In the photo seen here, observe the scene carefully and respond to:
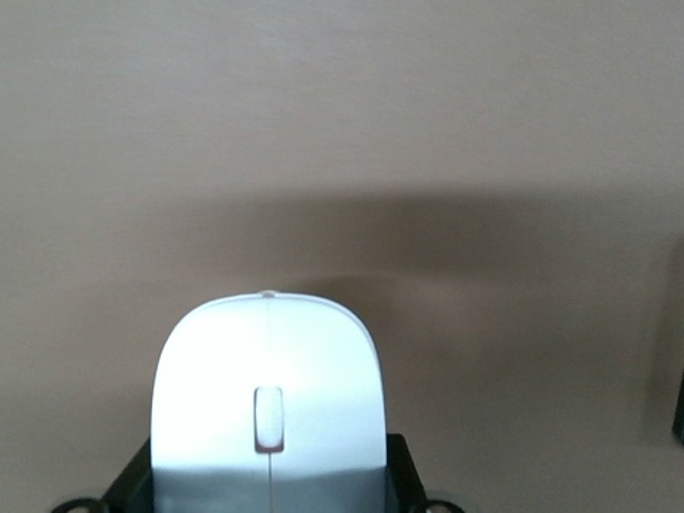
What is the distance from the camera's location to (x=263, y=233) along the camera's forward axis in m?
0.196

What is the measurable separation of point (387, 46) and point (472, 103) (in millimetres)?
34

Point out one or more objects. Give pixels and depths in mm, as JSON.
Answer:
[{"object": "white mouse", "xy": [269, 431], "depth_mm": 134}]

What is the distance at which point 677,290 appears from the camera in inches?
7.92

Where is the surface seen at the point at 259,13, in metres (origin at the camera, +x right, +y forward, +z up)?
(-0.027, 0.178, 0.080)

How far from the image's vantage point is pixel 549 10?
0.584 feet

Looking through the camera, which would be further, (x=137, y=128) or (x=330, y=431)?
(x=137, y=128)

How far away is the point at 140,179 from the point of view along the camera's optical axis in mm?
191

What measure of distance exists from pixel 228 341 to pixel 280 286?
0.066 m

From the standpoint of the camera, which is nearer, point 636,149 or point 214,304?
point 214,304

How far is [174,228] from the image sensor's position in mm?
195

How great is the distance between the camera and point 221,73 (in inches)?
7.17

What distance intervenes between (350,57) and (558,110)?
0.233 ft

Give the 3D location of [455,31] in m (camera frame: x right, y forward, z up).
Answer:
(0.037, 0.180, 0.073)

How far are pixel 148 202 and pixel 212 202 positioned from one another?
0.076 feet

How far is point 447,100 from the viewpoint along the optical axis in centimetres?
18.5

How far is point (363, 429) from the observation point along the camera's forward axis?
139 millimetres
